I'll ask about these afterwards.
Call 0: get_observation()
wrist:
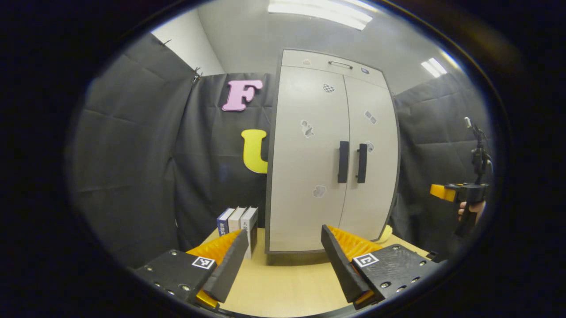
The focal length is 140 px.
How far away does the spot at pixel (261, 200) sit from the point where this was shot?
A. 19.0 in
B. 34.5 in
B

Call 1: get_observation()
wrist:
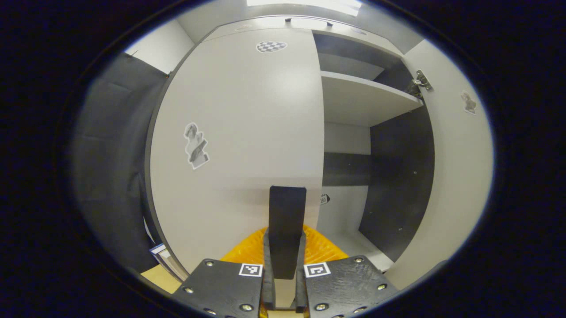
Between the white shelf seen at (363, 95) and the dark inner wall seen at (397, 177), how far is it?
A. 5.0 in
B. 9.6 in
B

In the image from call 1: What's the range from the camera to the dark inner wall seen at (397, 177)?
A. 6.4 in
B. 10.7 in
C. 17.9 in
B

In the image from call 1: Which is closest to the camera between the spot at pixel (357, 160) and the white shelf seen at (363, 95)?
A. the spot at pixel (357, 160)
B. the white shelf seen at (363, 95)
B

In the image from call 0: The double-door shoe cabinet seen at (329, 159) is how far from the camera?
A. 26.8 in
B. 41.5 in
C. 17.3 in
C

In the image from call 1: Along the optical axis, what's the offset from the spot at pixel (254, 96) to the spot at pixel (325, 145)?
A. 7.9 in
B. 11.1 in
B

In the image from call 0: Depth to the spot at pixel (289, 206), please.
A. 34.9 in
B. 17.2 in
B

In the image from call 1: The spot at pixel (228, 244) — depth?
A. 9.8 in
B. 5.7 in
B

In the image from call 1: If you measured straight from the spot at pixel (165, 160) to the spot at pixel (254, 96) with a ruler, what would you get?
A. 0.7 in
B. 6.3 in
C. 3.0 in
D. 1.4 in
B

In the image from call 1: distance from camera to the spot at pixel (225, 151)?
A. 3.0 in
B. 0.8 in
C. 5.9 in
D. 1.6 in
C

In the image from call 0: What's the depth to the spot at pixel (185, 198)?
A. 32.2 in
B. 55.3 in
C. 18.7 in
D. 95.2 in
A

